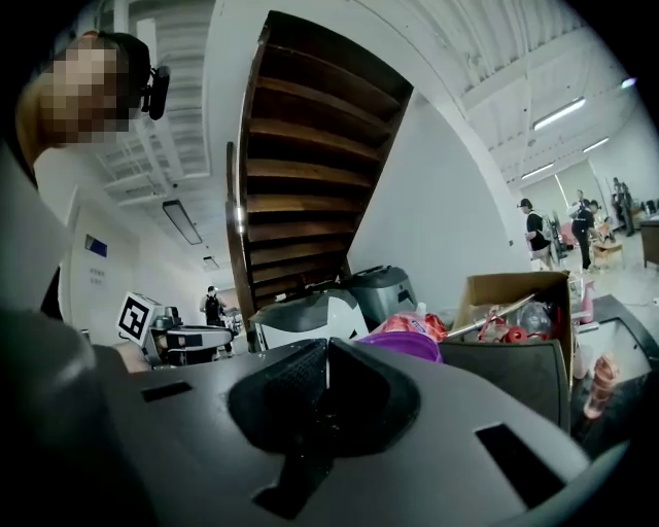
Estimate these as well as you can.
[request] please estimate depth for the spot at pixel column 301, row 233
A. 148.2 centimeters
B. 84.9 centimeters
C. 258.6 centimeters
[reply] A
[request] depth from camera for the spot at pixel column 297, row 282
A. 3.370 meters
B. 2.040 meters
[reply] B
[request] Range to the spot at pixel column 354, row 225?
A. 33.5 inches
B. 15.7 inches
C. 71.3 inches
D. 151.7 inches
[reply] C
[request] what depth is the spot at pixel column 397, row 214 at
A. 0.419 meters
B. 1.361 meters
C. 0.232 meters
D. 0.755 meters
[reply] B
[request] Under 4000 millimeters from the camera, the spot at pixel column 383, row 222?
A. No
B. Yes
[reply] B
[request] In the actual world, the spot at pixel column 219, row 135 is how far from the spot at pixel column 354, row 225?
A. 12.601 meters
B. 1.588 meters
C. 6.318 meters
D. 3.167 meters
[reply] B
